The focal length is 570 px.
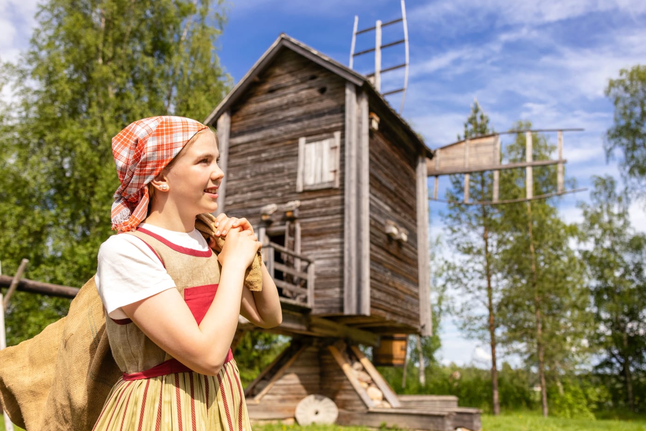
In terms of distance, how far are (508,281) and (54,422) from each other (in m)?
19.9

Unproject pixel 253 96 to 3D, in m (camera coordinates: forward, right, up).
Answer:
(13.88, -1.68, 2.88)

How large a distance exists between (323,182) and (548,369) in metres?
12.3

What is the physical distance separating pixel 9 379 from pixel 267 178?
1101 cm

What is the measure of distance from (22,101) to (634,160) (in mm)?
22719

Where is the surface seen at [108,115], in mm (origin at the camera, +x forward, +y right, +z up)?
(18148, -6798, 3149)

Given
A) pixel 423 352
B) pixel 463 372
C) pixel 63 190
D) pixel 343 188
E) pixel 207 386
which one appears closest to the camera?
pixel 207 386

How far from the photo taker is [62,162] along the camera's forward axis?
61.8ft

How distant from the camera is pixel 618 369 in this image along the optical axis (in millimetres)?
23375

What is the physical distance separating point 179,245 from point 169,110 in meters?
18.9

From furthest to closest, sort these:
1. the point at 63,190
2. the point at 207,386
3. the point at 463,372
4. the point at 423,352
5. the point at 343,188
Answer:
the point at 423,352 > the point at 463,372 > the point at 63,190 > the point at 343,188 > the point at 207,386

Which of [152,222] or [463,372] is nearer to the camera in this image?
[152,222]

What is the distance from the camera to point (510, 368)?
66.4 ft

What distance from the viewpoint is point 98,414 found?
189 cm

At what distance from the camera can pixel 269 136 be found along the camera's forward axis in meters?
13.3

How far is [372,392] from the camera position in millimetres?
12480

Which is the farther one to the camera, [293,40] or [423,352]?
[423,352]

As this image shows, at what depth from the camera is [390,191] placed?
13.3 m

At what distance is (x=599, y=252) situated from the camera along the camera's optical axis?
23.8 metres

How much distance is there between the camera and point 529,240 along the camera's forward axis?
798 inches

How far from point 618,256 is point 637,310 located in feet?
7.62

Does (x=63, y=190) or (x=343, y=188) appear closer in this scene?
(x=343, y=188)

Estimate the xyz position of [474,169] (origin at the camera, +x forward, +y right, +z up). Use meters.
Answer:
(15.43, 4.11, 1.25)
